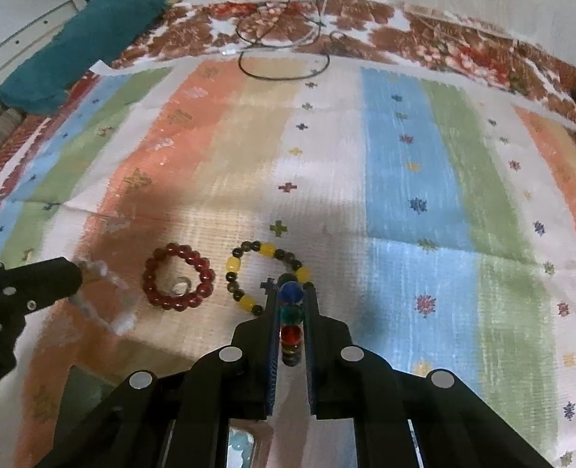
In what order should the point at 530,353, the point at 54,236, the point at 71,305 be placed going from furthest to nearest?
the point at 54,236 > the point at 71,305 > the point at 530,353

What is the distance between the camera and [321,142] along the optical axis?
348mm

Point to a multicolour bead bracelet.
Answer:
(290, 313)

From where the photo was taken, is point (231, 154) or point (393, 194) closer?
point (393, 194)

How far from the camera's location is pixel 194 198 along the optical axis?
1.003 feet

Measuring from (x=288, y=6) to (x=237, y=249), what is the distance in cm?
74.3

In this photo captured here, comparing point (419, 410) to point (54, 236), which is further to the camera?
point (54, 236)

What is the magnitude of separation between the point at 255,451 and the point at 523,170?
19.03 inches

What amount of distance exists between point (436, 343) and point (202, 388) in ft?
0.698

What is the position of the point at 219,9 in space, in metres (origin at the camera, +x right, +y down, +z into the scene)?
(-0.209, -0.664, 0.654)

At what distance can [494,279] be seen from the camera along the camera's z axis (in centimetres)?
23.5

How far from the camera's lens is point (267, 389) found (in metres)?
0.070

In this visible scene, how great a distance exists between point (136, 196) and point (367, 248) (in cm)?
26.5

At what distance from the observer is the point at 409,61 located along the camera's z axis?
499mm

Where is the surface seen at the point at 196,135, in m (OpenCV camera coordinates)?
(-0.126, -0.133, 0.367)

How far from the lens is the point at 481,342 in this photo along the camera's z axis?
0.204m

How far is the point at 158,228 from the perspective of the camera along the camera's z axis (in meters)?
0.286

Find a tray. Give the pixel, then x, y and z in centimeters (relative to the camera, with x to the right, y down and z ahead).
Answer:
[241,449], at (-3.5, 15.7, 16.7)

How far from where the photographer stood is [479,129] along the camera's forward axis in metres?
0.376
